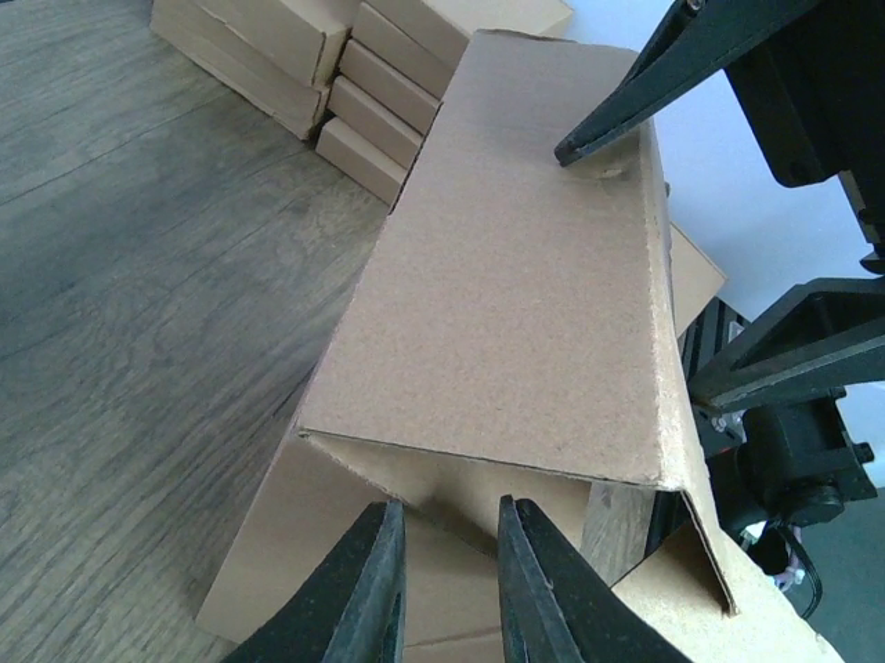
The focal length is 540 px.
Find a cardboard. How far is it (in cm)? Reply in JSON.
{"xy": [412, 104], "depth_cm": 47.9}
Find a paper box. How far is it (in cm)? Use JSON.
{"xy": [299, 35], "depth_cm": 45.9}
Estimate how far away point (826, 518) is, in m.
0.386
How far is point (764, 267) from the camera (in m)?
0.656
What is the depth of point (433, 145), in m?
0.150
